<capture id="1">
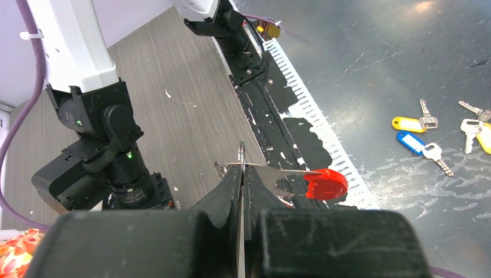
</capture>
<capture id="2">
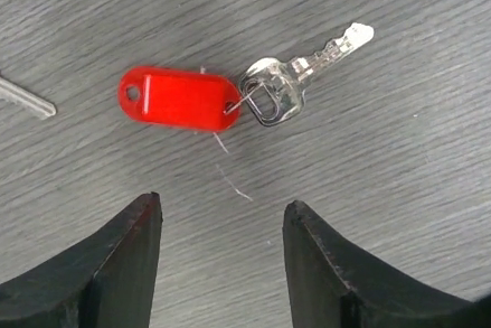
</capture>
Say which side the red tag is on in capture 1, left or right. right
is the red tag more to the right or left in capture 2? left
